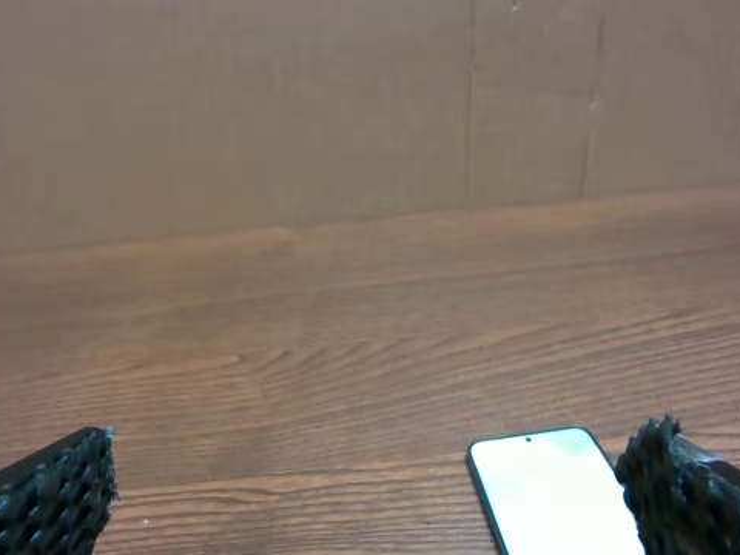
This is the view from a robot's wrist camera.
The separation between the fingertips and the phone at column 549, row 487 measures 0.220 metres.
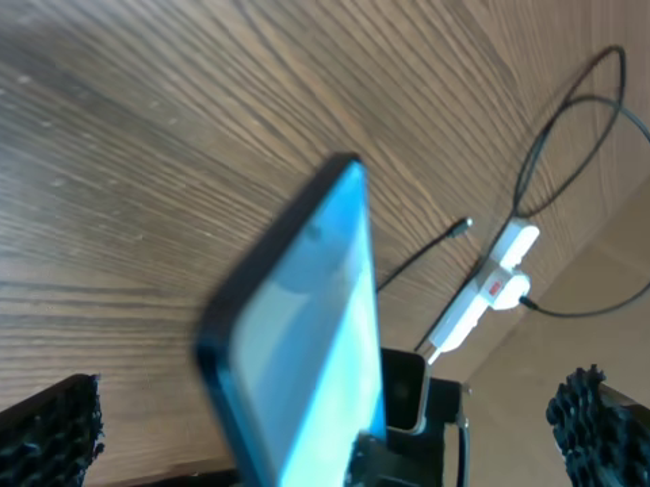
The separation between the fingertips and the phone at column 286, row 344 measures 0.016 metres.
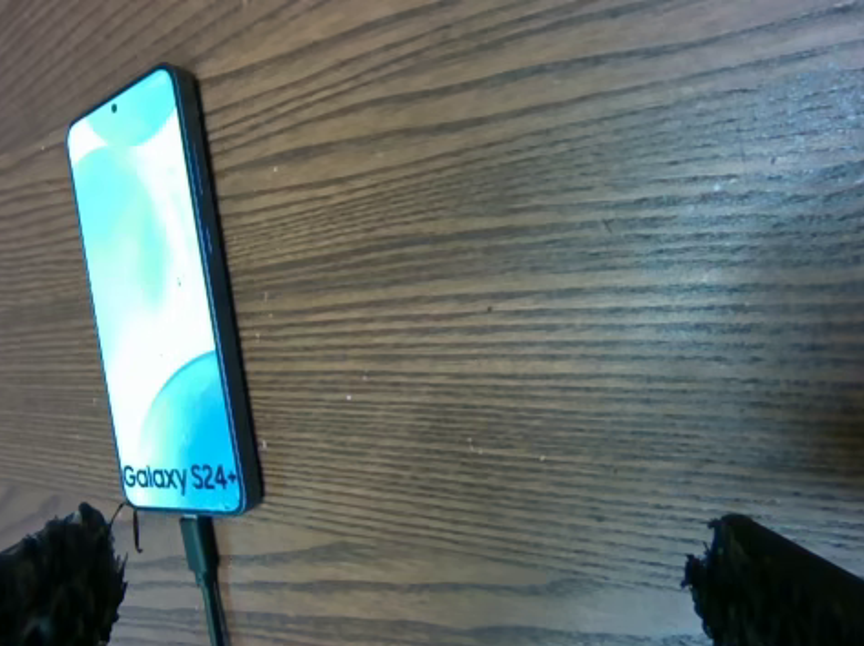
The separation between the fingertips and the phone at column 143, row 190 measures 0.176 metres.
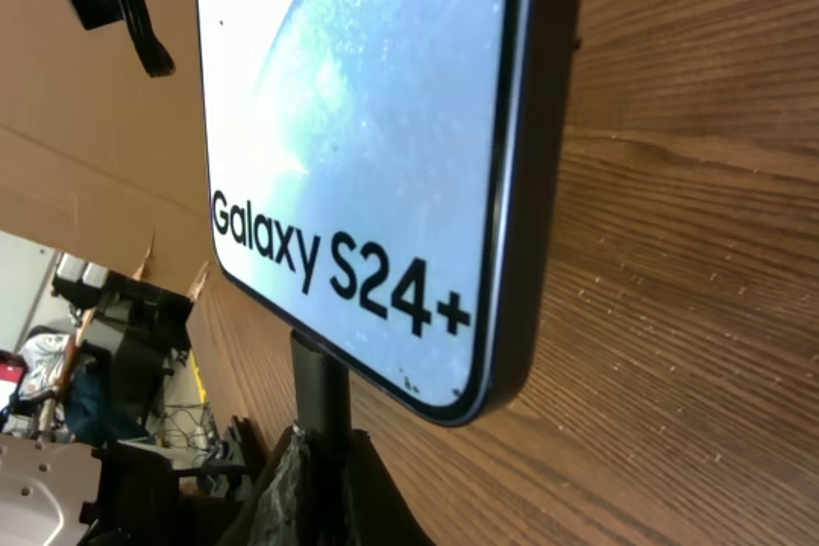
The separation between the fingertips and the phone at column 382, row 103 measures 0.066 metres.
